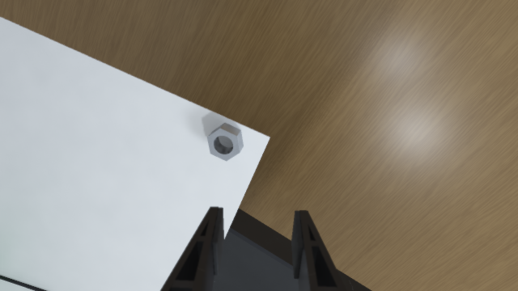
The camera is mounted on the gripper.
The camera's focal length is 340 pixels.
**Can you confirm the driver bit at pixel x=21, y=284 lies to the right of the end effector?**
No

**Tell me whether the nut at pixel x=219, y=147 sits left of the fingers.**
Yes

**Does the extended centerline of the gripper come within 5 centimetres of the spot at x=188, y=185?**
No

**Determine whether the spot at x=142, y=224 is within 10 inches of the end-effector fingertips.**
Yes

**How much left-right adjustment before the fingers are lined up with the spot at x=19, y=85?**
Left 16.7 centimetres

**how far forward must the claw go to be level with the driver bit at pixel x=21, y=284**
9.5 centimetres

